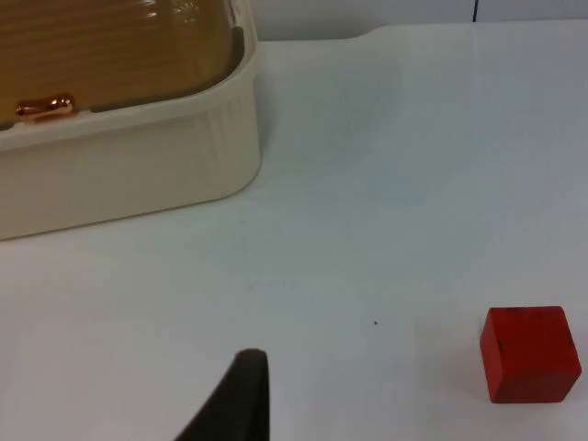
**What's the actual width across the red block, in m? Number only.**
0.065

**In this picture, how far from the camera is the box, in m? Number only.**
0.500

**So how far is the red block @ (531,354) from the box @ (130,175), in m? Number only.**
0.354

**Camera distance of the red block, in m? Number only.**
0.367

